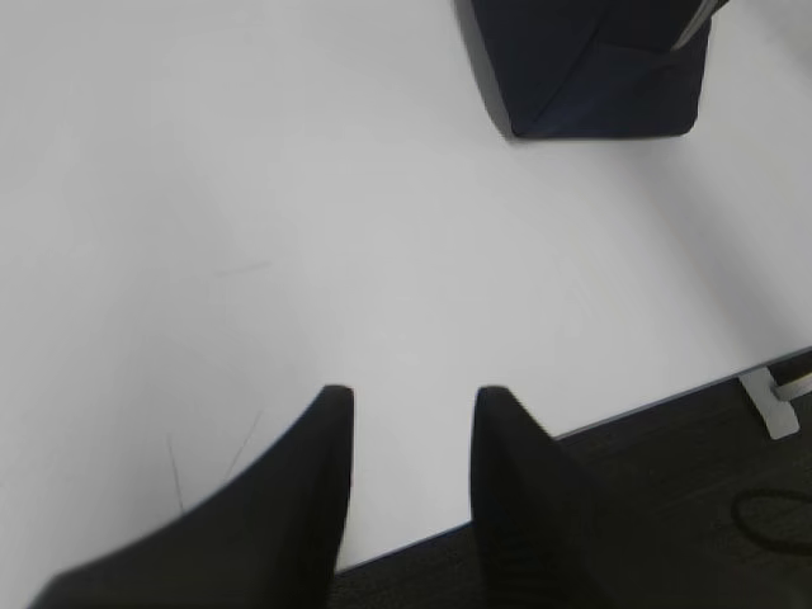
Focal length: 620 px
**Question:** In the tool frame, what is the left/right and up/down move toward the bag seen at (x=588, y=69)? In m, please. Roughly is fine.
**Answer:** 0.11 m right / 0.06 m up

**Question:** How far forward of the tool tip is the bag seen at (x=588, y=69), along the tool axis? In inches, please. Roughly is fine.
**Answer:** About 13 in

